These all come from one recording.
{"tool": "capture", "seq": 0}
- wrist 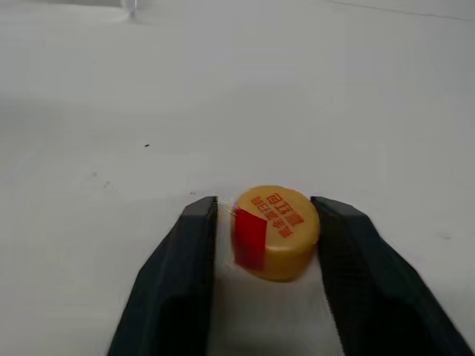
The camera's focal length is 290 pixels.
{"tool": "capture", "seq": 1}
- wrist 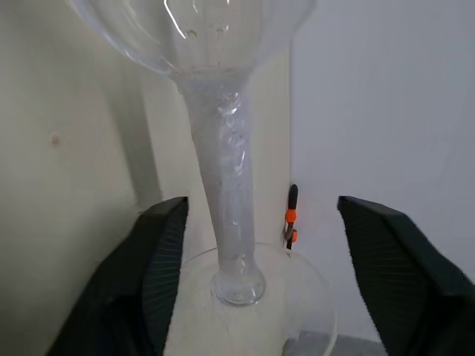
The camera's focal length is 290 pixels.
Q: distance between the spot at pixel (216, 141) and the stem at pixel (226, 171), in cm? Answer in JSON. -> {"value_cm": 1.0}
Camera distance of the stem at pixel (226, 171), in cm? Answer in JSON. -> {"value_cm": 9.5}
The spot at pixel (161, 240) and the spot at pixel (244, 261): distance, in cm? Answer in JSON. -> {"value_cm": 5.2}
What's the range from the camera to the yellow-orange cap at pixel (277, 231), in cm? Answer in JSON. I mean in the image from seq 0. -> {"value_cm": 8.5}
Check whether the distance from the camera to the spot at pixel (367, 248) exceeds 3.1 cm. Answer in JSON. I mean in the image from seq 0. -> {"value": true}
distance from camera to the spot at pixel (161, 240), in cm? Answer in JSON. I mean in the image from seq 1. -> {"value_cm": 7.2}
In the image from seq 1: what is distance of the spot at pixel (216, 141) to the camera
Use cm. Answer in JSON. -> {"value_cm": 9.2}
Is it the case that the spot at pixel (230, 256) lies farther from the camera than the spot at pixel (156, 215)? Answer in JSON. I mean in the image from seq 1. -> {"value": true}
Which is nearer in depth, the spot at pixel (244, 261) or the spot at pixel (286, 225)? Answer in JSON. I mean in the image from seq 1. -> {"value": "spot at pixel (244, 261)"}
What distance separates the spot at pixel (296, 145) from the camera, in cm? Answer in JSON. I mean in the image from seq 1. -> {"value_cm": 58.8}
